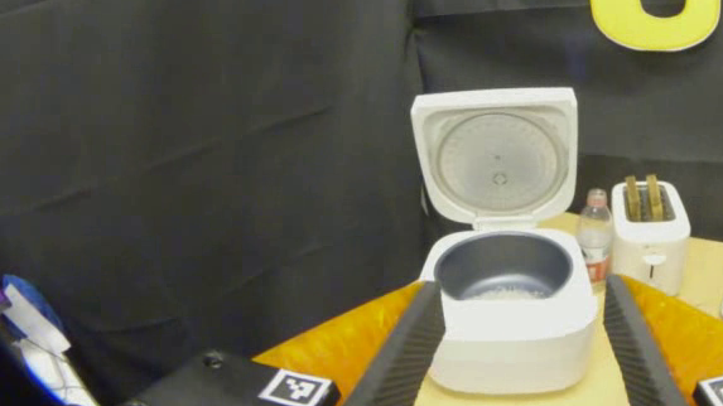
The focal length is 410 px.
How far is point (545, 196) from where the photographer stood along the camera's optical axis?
2.093 feet

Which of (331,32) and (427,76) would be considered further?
(427,76)

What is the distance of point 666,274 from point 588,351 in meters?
0.262

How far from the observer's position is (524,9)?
0.854m

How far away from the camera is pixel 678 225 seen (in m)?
0.528

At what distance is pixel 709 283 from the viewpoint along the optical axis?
0.559 metres

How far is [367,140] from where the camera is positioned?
115.5 cm

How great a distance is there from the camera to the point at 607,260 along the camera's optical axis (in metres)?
0.644

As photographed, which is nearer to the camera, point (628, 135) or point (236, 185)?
point (628, 135)

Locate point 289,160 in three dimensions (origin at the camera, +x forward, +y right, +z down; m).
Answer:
(1.031, -0.188, -0.112)

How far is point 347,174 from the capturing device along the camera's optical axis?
1144 mm

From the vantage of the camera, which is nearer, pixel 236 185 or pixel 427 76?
pixel 236 185

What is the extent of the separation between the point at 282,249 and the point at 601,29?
1019 mm

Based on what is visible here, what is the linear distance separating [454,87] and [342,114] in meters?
0.351

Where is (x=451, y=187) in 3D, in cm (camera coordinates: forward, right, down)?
(68.5, 15.4, -3.1)

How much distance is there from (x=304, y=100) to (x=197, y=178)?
1.178 feet

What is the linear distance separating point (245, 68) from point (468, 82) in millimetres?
631

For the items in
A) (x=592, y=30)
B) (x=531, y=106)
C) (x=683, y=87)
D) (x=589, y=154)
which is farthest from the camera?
(x=589, y=154)

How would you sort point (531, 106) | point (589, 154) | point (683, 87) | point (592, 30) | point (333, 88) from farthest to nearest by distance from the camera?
1. point (333, 88)
2. point (589, 154)
3. point (592, 30)
4. point (683, 87)
5. point (531, 106)

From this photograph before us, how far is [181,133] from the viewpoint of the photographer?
84.7 centimetres

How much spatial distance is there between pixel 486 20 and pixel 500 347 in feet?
3.081

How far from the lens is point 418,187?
1305mm

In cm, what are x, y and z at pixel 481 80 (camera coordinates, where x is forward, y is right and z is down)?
(104.5, 32.9, -39.2)
